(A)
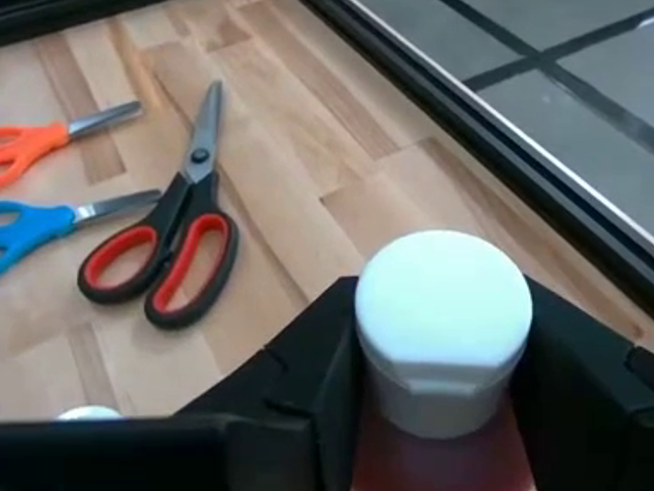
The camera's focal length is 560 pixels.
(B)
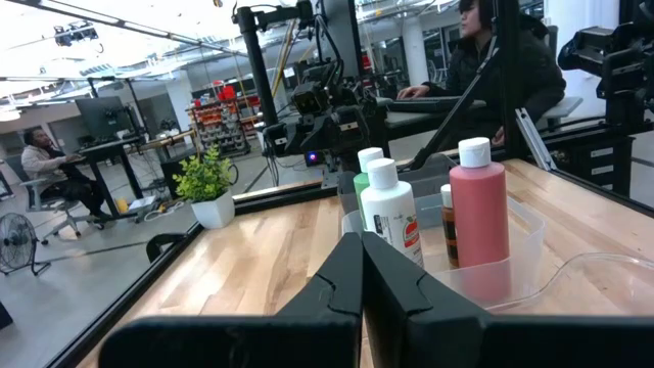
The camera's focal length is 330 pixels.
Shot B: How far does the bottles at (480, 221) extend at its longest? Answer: Roughly 4.9 in.
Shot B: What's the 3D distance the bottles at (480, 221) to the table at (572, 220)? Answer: They're about 9.5 in apart.
